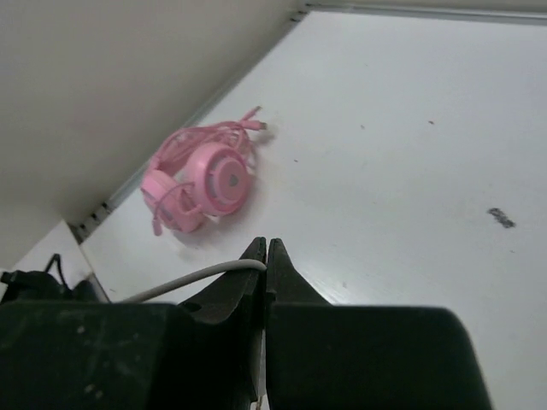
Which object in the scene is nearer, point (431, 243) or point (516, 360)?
point (516, 360)

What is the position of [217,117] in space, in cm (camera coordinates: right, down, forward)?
(-12.6, -16.8, 66.3)

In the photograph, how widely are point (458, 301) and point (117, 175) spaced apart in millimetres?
659

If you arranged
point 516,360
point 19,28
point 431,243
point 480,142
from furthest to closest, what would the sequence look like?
point 19,28, point 480,142, point 431,243, point 516,360

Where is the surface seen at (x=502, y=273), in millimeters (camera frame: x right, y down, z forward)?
(215, 69, 322)

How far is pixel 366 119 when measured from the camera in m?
0.51

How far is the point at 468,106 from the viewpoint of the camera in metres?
0.45

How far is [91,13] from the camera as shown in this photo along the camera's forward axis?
0.56m

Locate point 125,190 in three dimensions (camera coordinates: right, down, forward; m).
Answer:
(-0.320, -0.026, 0.687)

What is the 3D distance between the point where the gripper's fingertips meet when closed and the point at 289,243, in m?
0.29

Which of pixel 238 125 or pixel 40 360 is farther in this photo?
pixel 238 125

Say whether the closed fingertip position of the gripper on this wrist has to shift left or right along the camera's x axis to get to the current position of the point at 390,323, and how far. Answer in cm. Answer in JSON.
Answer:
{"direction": "right", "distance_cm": 1.6}

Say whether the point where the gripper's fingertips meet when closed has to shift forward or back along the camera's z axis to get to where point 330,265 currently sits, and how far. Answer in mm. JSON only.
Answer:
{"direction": "forward", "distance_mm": 250}

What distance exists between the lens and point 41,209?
637 mm

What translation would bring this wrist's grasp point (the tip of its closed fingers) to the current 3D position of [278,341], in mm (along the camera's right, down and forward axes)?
(6, -6, -118)

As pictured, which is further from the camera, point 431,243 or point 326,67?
point 326,67

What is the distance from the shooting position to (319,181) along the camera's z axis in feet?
1.56

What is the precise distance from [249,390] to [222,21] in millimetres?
780

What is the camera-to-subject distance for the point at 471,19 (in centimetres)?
53.8

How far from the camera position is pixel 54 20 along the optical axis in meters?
0.53

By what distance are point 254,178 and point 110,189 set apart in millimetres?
363

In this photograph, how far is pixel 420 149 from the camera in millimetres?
438

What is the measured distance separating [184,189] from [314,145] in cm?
20.6

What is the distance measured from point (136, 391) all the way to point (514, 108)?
510 mm

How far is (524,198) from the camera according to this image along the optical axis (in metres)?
0.35

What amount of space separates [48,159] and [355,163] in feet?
1.80

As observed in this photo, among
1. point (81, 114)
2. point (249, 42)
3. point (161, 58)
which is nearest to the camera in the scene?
point (81, 114)
